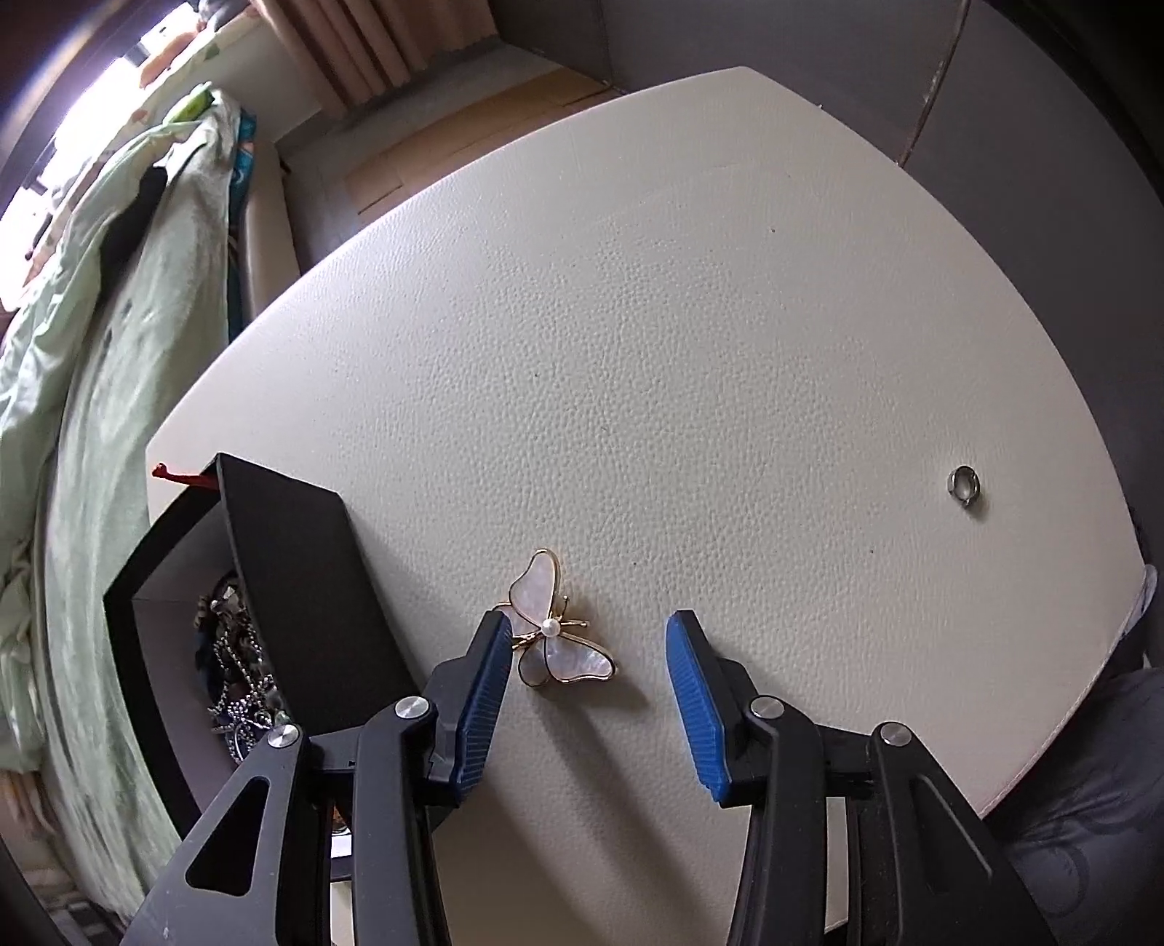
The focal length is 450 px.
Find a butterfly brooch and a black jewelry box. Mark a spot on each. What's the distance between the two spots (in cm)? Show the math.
Butterfly brooch: at (551, 652), depth: about 12.1 cm
Black jewelry box: at (284, 533), depth: about 10.1 cm
Gap across the image: about 7.9 cm
Depth gap = 12.1 - 10.1 = 2.0 cm
Distance = sqrt(gap across the image^2 + depth gap^2) = sqrt(7.9^2 + 2.0^2) = 8.1 cm
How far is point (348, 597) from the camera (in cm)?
11.8
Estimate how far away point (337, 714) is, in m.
0.086
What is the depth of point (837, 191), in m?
0.133
